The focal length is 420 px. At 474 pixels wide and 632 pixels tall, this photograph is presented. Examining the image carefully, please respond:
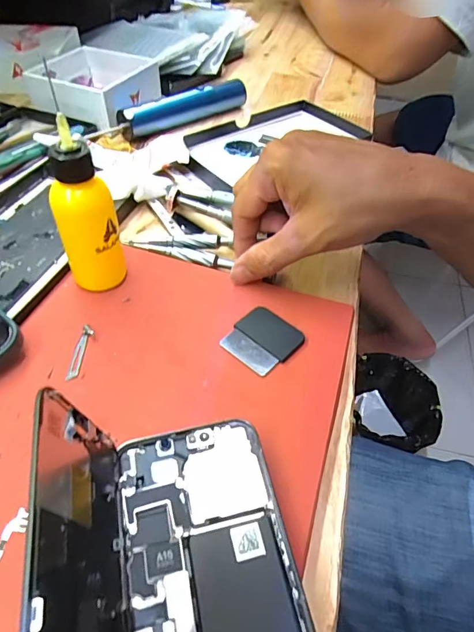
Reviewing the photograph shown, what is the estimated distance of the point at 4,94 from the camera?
1.567ft

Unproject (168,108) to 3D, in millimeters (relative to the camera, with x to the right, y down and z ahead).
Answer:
(-70, -212, 429)

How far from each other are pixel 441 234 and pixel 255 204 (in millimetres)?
120

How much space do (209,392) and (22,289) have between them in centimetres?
15.2

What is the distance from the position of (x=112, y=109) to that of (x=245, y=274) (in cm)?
24.7

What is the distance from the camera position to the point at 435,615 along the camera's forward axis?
30.5 cm

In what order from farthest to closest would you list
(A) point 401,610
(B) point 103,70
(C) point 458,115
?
1. (C) point 458,115
2. (B) point 103,70
3. (A) point 401,610

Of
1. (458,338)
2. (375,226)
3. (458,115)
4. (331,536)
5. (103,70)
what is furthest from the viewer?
(458,338)

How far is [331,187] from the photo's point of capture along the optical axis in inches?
9.42

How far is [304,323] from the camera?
10.75 inches

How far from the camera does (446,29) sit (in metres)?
0.482

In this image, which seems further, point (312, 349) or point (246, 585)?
point (312, 349)

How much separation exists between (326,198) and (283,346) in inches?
3.56

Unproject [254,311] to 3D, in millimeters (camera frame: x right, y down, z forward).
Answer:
(12, -3, 275)

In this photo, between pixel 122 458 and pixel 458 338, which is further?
pixel 458 338

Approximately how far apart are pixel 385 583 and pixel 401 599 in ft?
0.052

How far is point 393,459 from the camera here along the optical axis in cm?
36.0

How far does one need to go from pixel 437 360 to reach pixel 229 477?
3.217 ft

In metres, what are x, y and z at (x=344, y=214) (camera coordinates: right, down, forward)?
(0.062, -0.058, 0.241)

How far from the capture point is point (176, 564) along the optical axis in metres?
0.173

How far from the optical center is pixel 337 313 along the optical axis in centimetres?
28.4

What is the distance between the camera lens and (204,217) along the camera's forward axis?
0.337 meters

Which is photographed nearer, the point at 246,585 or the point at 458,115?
the point at 246,585
